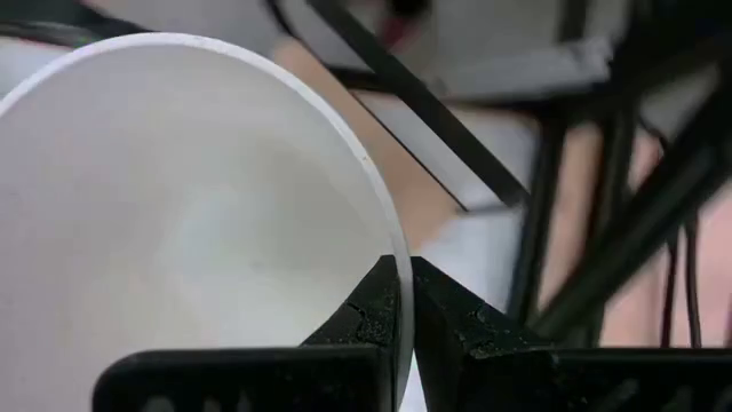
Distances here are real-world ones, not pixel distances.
> If I drew a straight line from the point at 414,120 to the point at 472,128, how long would it be?
About 5.4 cm.
> does the point at 407,334 sit further than 5 cm away from the lens
True or false?
True.
> Compute the depth of the point at 472,128 in camera coordinates.
About 33.8 cm.
> What's the distance to the point at 609,207 from the camera position?
About 31.4 cm.
> Determine whether the point at 414,120 is positioned farther from the camera than the point at 593,363. True or false?
True.
> Which is farther away in this picture, the point at 586,144 or the point at 63,150?
The point at 586,144.
